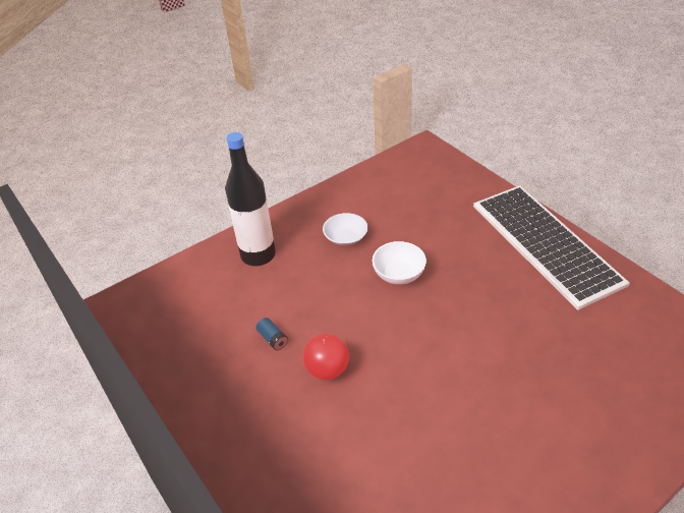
1. How far off is the bottle at (248, 207) from whoever took this picture? Tell me briefly.
The bottle at (248, 207) has a depth from the camera of 1.31 m.
2. How far off is pixel (226, 221) from whoever took this picture? Tell me briefly.
Pixel (226, 221) has a depth from the camera of 2.64 m.
3. How far off is the battery at (272, 334) from whoever took this picture? Tell me briefly.
The battery at (272, 334) has a depth from the camera of 1.25 m.
4. How far off is the bowl at (345, 229) from whoever took this picture? Tell me briefly.
The bowl at (345, 229) has a depth from the camera of 1.48 m.
